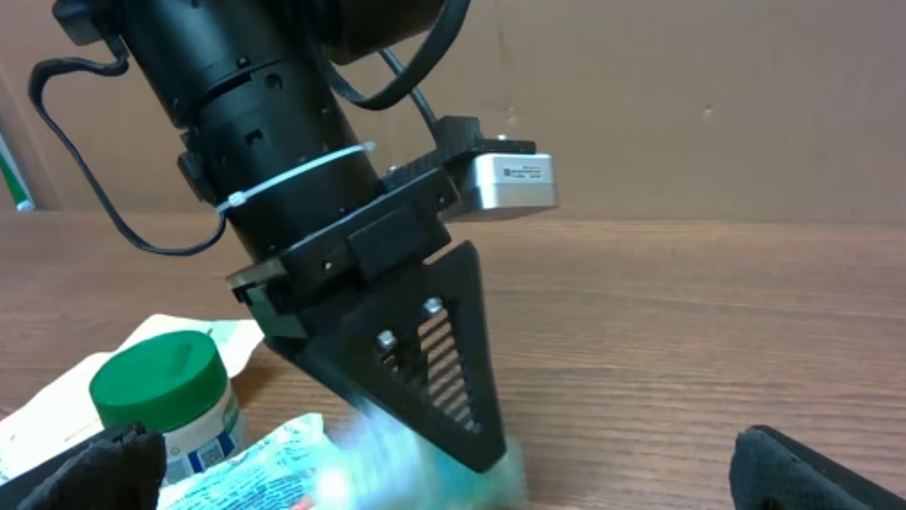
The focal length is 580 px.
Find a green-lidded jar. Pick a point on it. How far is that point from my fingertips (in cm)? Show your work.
Where the fingertips would meet: pixel (457, 452), depth ≈ 9.5 cm
Green-lidded jar: pixel (162, 384), depth ≈ 29.9 cm
Ahead = object depth - fingertip depth = 29.9 - 9.5 = 20.4 cm
Right of the fingertips ≈ -15.5 cm
Down from the fingertips ≈ 4.0 cm
Straight-line distance = √(ahead² + right² + down²) = √(20.4² + (-15.5)² + 4.0²) = 25.9 cm
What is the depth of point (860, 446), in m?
0.31
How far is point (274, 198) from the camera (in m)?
0.20
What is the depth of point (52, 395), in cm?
41.3
